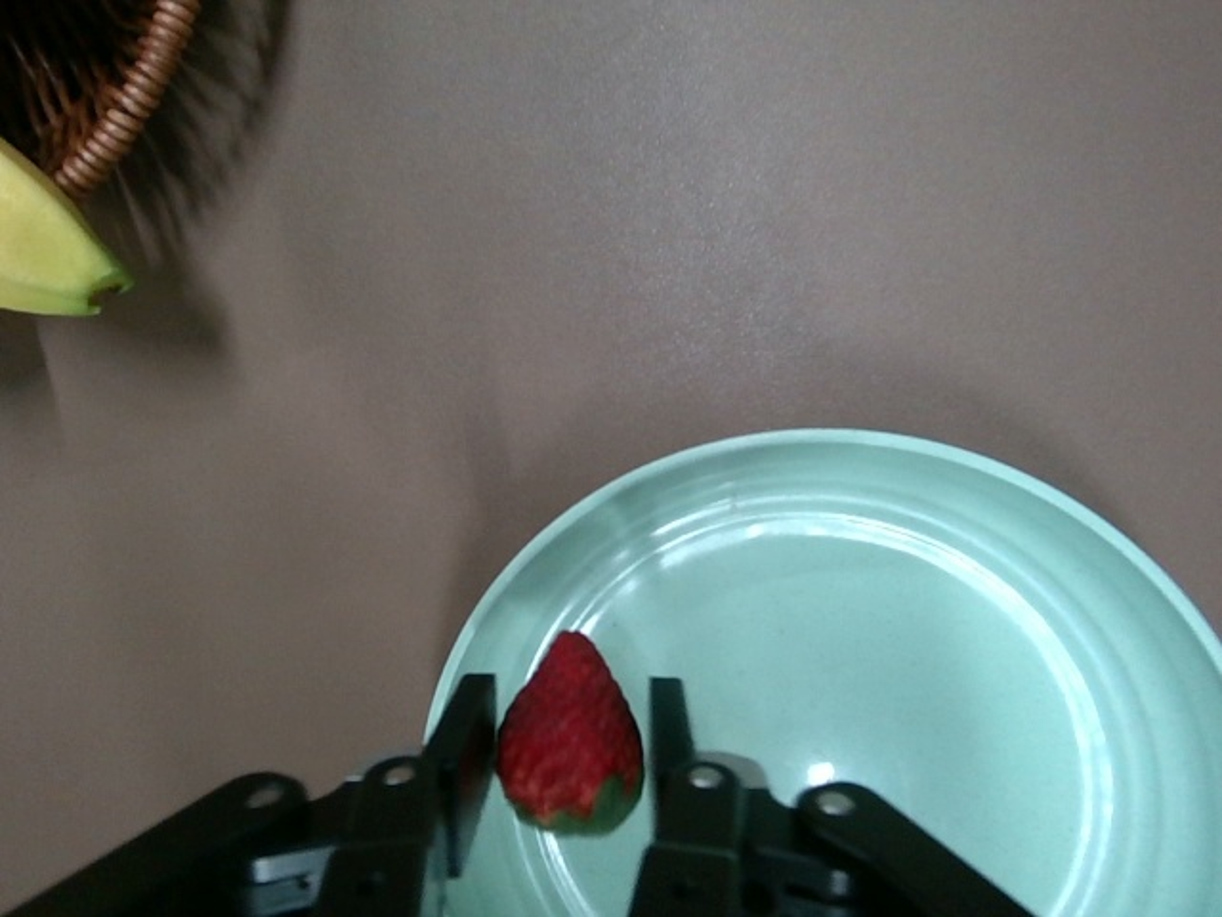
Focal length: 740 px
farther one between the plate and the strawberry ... the plate
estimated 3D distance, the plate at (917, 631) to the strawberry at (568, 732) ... 100 millimeters
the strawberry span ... 39 millimeters
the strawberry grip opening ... 27 millimeters
